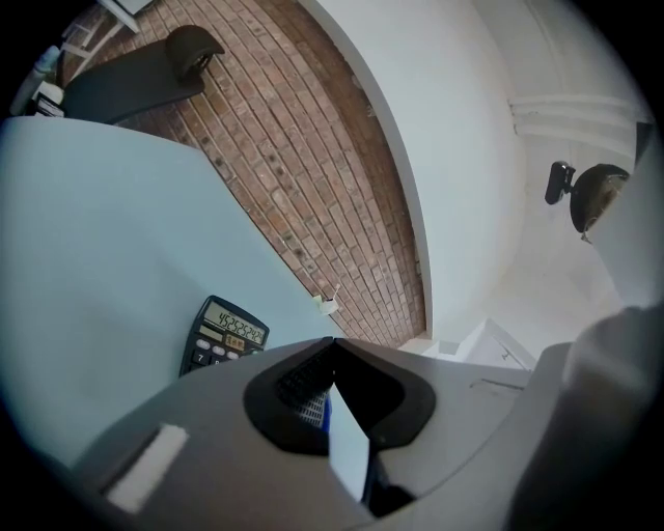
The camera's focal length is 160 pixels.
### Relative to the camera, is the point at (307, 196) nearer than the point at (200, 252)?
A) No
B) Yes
A)

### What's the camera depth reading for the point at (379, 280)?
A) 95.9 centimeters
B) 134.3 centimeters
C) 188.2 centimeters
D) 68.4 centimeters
A)

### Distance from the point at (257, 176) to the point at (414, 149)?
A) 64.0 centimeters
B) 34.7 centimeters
A)

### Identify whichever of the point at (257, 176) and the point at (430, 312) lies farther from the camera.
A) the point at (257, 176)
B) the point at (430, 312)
B)

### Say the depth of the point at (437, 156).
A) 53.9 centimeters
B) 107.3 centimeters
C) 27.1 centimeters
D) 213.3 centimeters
A)

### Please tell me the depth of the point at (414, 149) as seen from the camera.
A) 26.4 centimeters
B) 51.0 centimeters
B)

